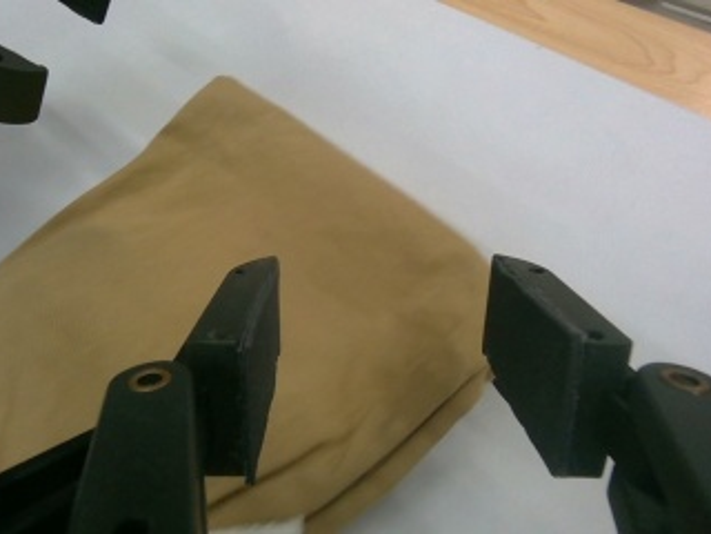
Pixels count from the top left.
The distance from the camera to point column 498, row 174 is 222 millimetres.
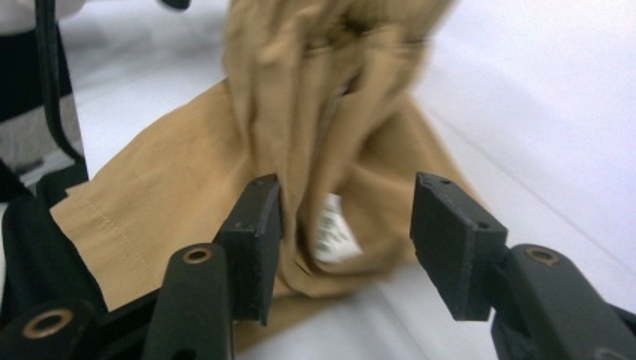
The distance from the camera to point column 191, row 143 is 196 millimetres.
